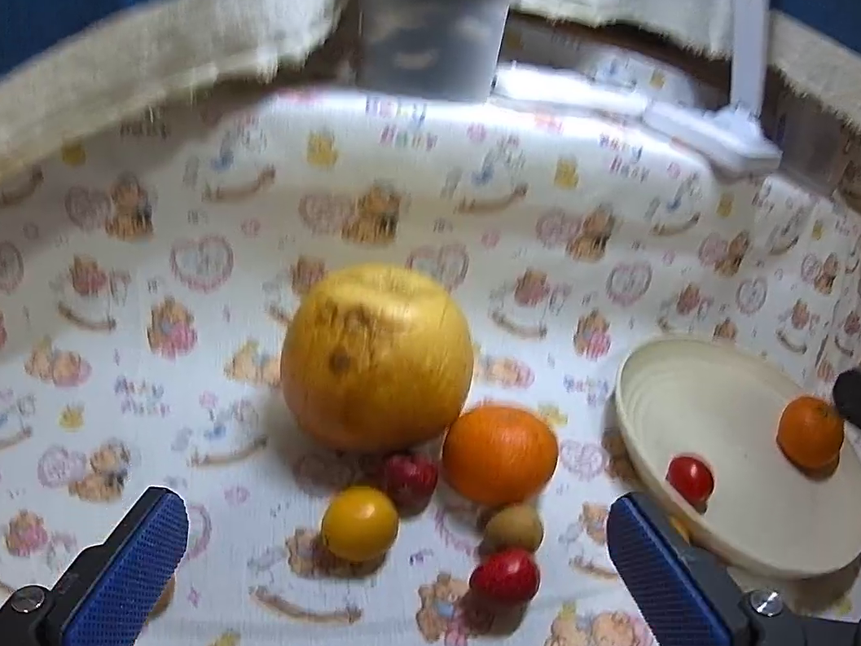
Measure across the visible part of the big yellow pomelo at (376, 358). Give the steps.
True span ≈ 8.2 cm
Edges: (281, 358), (472, 358)
Span in the image = 472 - 281 = 191 px
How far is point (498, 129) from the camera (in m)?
0.237
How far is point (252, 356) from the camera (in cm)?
27.7
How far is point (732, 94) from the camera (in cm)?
29.2
